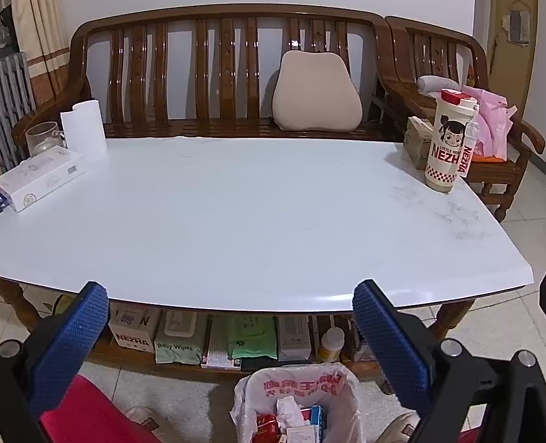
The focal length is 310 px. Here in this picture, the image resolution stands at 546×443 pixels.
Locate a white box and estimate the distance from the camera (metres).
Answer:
(40, 180), 0.467 metres

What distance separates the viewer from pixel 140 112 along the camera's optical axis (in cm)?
140.5

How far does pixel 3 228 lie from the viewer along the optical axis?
0.399 m

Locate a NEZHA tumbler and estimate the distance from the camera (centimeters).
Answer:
(450,144), 49.2 centimeters

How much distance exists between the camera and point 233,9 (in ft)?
4.028

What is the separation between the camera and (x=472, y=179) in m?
1.138

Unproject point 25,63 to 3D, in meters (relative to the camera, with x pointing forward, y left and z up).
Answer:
(0.930, 1.107, 0.709)

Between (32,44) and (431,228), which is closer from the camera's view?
(431,228)

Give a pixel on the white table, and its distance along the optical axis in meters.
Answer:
[232,220], 0.469 meters

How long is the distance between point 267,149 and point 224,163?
0.112 m

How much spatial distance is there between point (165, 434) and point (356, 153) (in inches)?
30.35

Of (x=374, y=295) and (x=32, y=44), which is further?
(x=32, y=44)

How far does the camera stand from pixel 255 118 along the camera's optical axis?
4.726 feet

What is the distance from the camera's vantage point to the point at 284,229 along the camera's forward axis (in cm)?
45.8

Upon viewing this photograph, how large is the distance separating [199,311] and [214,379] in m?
0.515

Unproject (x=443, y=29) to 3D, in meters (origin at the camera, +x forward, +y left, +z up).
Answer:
(1.317, -1.017, 1.042)

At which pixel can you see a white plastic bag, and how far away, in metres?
(298, 422), 0.591 metres

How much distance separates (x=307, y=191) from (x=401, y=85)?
3.529ft

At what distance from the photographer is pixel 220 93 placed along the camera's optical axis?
1.383 metres

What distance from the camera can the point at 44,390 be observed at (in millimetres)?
58
